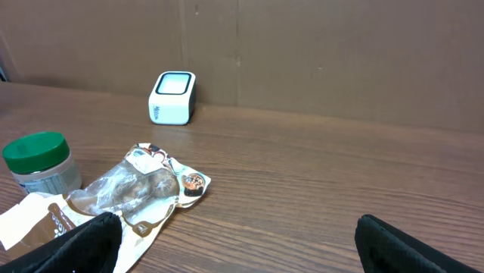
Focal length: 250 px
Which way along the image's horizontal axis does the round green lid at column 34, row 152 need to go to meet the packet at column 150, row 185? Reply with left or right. right
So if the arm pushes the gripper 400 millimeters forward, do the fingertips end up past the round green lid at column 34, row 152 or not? Yes.
